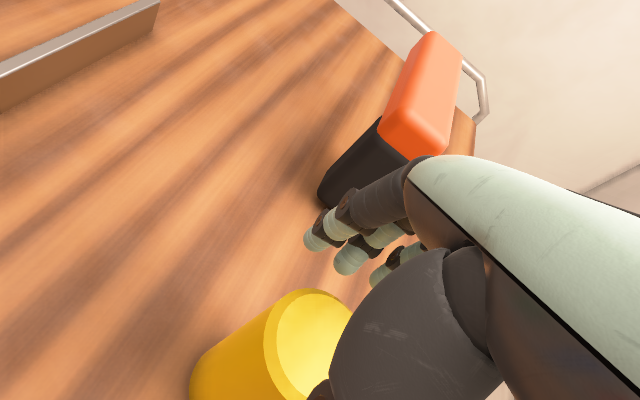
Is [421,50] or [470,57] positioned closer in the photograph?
[421,50]

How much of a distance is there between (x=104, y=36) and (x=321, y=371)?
0.298m

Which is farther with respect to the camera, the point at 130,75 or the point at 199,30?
the point at 199,30

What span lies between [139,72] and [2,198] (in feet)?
0.513

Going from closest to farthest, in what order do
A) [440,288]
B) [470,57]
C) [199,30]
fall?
[440,288] → [199,30] → [470,57]

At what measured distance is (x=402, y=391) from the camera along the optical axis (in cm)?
7.4

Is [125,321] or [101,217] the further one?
[101,217]

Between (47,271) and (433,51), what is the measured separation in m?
0.348

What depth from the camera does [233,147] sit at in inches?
14.14

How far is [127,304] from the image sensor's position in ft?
0.809

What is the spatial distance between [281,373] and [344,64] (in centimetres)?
46.2

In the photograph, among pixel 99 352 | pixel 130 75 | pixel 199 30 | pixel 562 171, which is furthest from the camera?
pixel 562 171

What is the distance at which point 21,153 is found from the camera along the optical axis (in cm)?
25.8

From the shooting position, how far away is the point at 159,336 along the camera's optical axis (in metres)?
0.247

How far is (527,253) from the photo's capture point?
0.208ft

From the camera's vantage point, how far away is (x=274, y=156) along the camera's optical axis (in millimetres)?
381

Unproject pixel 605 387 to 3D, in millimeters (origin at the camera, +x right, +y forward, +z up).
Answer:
(33, 47, -22)

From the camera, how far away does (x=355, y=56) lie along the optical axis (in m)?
0.573

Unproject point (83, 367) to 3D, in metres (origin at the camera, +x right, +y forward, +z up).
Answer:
(-0.130, 0.219, -0.092)

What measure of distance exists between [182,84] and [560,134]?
72.51 inches

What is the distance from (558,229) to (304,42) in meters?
0.503

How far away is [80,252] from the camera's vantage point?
0.812 ft

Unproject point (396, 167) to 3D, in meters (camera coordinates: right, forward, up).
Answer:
(0.060, 0.313, 0.026)
